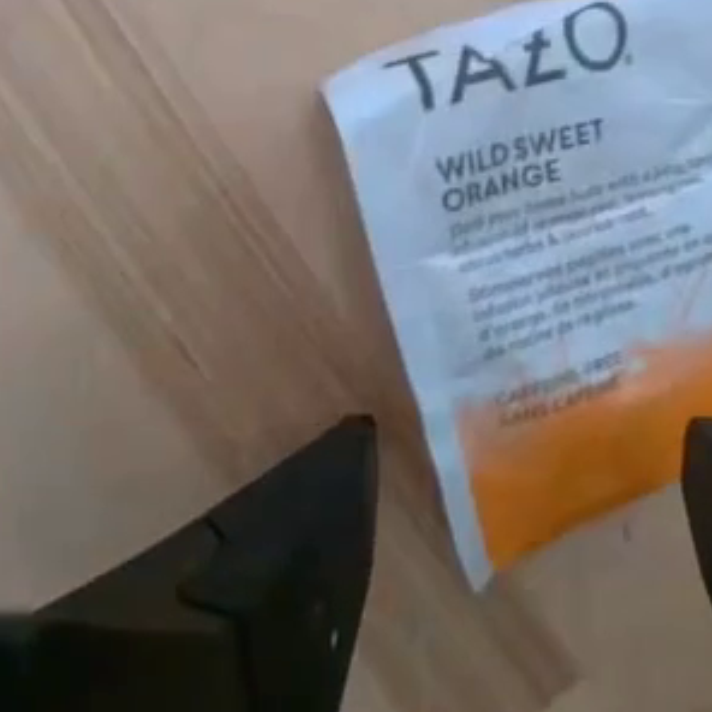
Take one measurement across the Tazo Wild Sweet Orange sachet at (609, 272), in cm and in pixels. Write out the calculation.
True span ≈ 7.2 cm
Endpoints: (531, 2), (670, 481)
Span in pixels = √((670 − 531)² + (481 − 2)²) = 499 px
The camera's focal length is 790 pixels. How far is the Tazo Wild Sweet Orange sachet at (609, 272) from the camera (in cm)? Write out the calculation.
Depth = focal length × true span / span in pixels = 790 × 7.2 / 499 = 11.4 cm
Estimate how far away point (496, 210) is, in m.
0.107
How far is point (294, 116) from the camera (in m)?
0.103
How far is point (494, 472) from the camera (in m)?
0.108
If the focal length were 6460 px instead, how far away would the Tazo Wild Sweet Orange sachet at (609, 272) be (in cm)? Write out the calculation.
Depth = focal length × true span / span in pixels = 6460 × 7.2 / 499 = 93.2 cm
